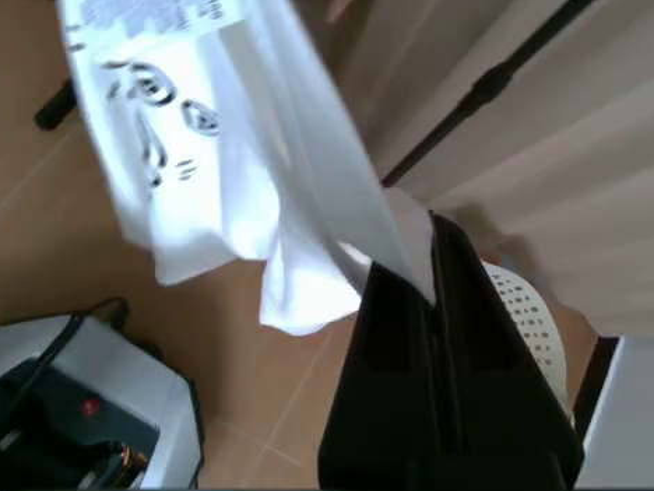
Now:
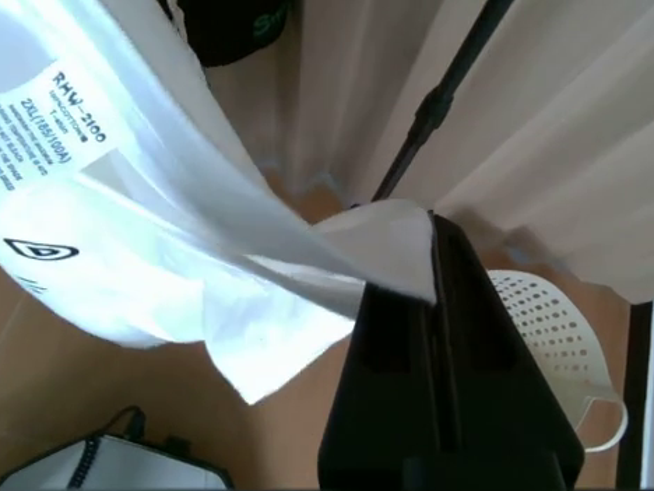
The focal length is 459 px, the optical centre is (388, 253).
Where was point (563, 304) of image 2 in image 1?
[541, 313]
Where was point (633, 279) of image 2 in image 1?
[610, 312]
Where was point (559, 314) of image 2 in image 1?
[535, 322]
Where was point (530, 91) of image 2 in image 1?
[572, 102]
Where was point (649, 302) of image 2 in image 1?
[615, 338]
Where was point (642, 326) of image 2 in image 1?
[602, 360]
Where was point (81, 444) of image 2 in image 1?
[66, 317]
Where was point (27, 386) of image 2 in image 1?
[17, 255]
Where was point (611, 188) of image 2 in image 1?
[616, 216]
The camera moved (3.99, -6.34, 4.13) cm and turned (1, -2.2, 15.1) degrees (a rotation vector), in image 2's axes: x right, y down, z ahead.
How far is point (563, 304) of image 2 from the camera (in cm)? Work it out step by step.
Match in image 1: (541, 313)
Lens distortion: small
With the camera's turn undone = (541, 313) rotated by (-1, 2.2, -15.1) degrees = (573, 277)
Parallax in y = 277 - 304 = -27 px
Pixels from centre = 277 - 253 = 24 px
Depth = (focal length * move down - pixels from centre * move ahead) / parallax = (459 * (-6.34) - 24 * 4.13) / (-27) = (-2910.06 - 99.12) / (-27) = -3009.18 / (-27) = 111.5 cm
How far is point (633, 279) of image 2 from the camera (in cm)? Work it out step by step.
Match in image 1: (610, 312)
Lens distortion: small
With the camera's turn undone = (610, 312) rotated by (-1, 2.2, -15.1) degrees = (641, 258)
Parallax in y = 258 - 279 = -21 px
Pixels from centre = 258 - 253 = 5 px
Depth = (focal length * move down - pixels from centre * move ahead) / parallax = (459 * (-6.34) - 5 * 4.13) / (-21) = (-2910.06 - 20.65) / (-21) = -2930.71 / (-21) = 139.6 cm
